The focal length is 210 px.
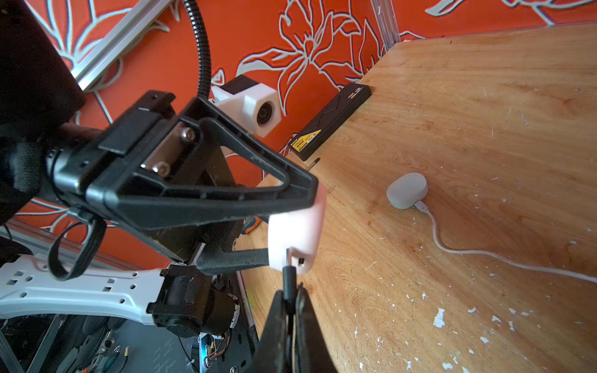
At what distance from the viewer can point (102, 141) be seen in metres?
0.10

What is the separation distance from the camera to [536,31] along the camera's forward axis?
1.242 feet

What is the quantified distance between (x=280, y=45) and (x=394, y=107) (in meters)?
0.33

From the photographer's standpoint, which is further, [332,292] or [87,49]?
[87,49]

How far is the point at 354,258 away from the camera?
0.33 metres

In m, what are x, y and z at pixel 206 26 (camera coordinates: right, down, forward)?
(-0.193, -0.328, 0.473)

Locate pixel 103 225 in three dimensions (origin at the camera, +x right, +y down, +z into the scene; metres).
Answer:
(-0.113, 0.025, 0.126)

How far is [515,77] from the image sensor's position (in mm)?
351

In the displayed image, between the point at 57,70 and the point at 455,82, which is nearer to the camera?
the point at 57,70

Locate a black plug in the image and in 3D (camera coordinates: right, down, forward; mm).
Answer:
[288, 277], at (-1, 37, 87)

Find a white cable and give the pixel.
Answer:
(482, 252)

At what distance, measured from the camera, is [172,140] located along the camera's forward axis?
10.1cm

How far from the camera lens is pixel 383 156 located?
0.42 m

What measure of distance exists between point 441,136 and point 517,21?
295 millimetres

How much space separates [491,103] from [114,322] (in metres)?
1.03

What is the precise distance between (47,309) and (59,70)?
1.023 feet

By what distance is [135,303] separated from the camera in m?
0.28

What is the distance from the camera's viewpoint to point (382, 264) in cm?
30.3

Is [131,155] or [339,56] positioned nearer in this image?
[131,155]

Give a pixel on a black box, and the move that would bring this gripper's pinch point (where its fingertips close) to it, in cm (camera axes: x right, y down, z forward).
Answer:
(330, 122), offset (10.0, -19.6, 45.6)
